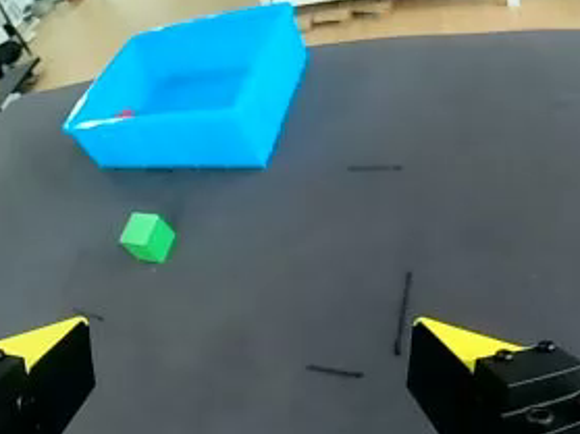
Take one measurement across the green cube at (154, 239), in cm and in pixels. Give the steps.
True size ≈ 4.5 cm
Opposite edges: (124, 225), (171, 248)
Apparent size = √((171 - 124)² + (248 - 225)²) = 52 px
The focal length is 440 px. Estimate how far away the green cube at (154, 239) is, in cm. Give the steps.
Depth = focal length · true size / apparent size = 440 · 4.5 / 52 = 38.1 cm
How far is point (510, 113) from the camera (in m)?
0.324
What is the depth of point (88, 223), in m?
0.437
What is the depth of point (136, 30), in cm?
265.7
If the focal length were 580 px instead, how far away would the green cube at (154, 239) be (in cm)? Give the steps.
Depth = focal length · true size / apparent size = 580 · 4.5 / 52 = 50.2 cm
